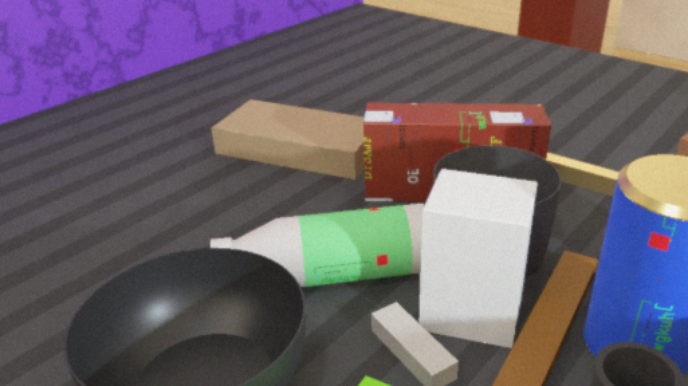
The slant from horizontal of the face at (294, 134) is 1°.
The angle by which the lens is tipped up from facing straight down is 59°.
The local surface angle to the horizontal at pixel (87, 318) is 87°.
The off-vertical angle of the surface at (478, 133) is 0°.
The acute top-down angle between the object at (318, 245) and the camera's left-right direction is 7°.
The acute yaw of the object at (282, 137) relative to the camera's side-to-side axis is 24°.
